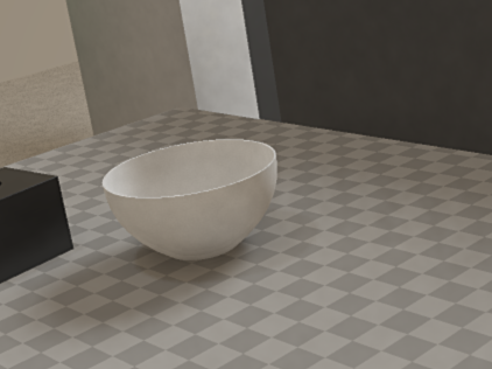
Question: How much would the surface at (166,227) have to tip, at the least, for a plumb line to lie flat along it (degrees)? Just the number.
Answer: 19

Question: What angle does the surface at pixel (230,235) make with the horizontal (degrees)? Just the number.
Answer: 51

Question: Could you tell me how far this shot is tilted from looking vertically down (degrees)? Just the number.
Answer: 72

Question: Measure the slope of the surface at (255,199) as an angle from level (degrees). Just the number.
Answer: 75

